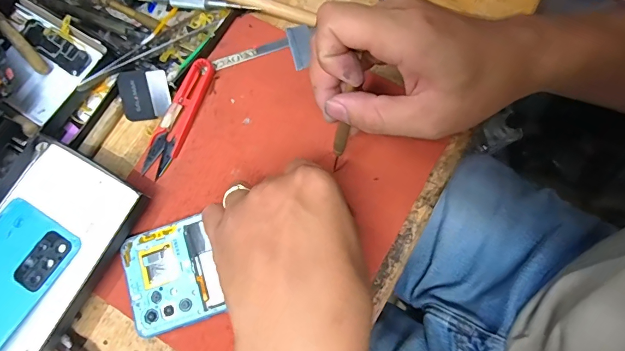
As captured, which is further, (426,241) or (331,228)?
(426,241)

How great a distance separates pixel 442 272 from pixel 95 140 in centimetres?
37.1

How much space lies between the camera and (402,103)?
226 mm

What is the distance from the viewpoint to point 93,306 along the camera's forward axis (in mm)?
292

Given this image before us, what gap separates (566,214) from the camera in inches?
17.21

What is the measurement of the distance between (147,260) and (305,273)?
158 millimetres

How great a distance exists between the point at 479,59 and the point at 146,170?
24.5cm

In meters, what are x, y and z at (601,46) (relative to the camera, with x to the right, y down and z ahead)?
(0.169, -0.076, 0.235)

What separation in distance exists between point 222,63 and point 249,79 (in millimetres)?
27

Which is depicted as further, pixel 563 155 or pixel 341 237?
pixel 563 155

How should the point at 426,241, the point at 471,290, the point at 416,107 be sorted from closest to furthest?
the point at 416,107
the point at 471,290
the point at 426,241

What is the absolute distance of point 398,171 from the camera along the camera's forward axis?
296mm

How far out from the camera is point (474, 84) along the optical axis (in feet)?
0.705

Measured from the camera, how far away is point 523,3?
32.3cm

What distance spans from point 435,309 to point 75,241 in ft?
1.133

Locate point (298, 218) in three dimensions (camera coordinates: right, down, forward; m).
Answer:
(-0.007, 0.021, 0.194)

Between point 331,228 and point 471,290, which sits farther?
point 471,290

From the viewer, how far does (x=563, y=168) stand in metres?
0.797

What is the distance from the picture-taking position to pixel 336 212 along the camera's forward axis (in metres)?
0.198

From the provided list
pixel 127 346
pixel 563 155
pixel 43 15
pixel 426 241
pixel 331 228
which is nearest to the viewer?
pixel 331 228

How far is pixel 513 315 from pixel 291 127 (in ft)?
0.880

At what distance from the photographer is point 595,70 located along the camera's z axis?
0.247 metres

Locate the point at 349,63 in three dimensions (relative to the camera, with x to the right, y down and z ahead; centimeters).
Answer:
(2.0, -6.1, 21.4)
